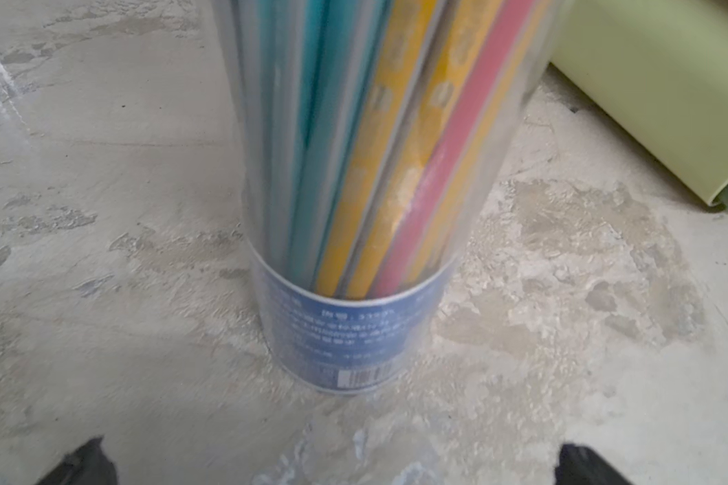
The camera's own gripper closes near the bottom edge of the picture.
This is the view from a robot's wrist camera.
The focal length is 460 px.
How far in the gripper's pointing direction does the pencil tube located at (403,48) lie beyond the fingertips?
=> About 7 mm.
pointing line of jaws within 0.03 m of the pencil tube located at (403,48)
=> No.
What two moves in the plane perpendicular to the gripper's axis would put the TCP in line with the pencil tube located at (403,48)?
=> Right 9 mm, then up 77 mm.
